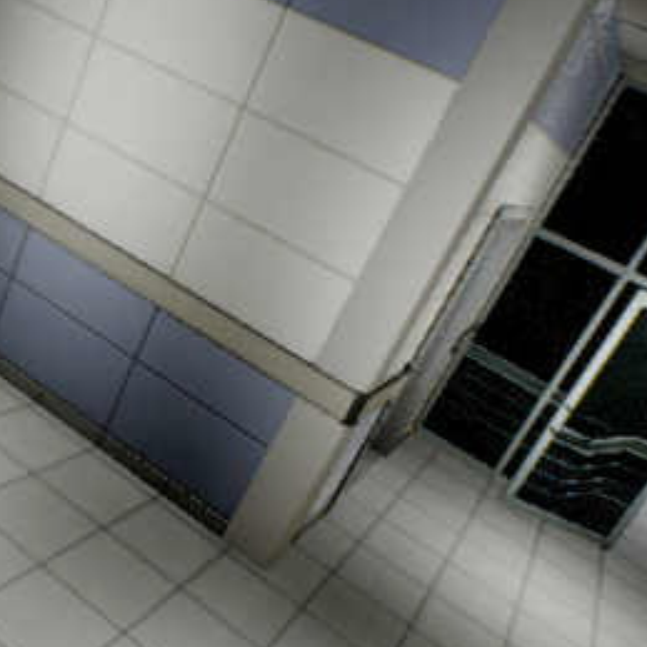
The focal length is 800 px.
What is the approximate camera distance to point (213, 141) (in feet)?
13.6

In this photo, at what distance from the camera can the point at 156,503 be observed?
435 cm

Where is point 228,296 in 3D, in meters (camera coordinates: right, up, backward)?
(-0.53, 0.14, -4.21)

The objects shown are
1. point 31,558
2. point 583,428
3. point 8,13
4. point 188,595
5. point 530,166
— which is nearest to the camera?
point 31,558

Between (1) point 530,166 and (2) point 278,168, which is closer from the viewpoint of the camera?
(2) point 278,168

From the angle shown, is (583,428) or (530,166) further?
(583,428)

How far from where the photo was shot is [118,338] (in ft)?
14.6

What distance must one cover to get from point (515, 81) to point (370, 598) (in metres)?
2.80

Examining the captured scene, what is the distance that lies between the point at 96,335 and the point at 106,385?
0.98 feet

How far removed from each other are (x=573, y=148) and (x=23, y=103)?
4.08 metres

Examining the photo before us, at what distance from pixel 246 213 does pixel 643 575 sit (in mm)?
4788

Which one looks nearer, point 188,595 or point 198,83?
point 188,595

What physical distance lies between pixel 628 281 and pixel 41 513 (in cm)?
496

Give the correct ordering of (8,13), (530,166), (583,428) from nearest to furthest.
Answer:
(8,13), (530,166), (583,428)

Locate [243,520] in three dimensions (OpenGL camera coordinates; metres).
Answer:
(-0.46, -1.08, -4.30)

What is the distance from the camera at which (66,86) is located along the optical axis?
4403mm

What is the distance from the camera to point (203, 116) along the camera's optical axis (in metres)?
4.15

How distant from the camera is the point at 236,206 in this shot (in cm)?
415

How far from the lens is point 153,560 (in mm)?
3880

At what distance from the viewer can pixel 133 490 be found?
4.35m

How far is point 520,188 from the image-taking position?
202 inches

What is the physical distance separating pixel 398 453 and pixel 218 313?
307 cm

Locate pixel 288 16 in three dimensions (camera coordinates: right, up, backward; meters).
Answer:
(-0.20, 1.47, -3.95)
